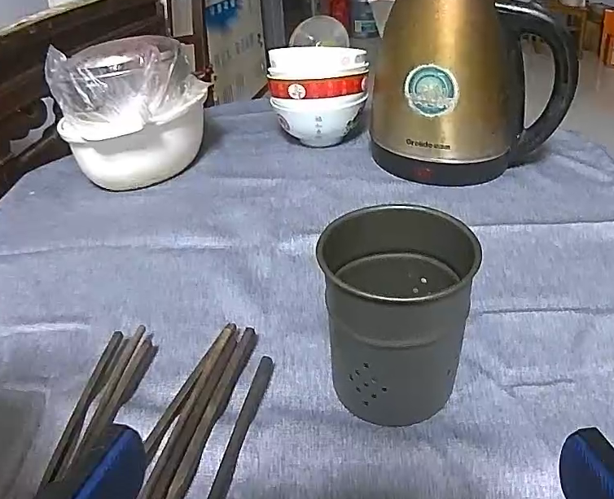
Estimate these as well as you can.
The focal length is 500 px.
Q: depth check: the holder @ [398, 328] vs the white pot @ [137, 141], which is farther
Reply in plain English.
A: The white pot, it's more distant.
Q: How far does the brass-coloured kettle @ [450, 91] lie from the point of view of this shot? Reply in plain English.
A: About 43.7 cm.
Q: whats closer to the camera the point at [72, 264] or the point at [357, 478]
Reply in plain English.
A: I'd say the point at [357, 478].
